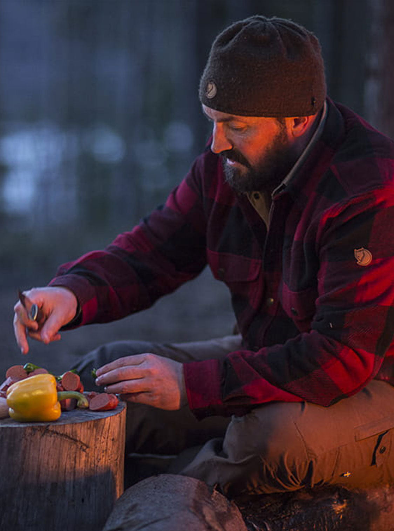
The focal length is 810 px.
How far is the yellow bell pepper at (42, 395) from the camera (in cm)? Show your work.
Endpoints: (8, 412), (85, 396)
Physical size: about 23.4 cm
Size in the image = sqrt((85 - 8)^2 + (412 - 396)^2) = 79 px
Depth = focal length * physical size / size in the image = 810 * 23.4 / 79 = 239.9 cm
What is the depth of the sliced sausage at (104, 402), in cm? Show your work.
Endpoints: (89, 402), (118, 402)
Physical size: about 9.3 cm
Size in the image = 118 - 89 = 29 px
Depth = focal length * physical size / size in the image = 810 * 9.3 / 29 = 259.8 cm
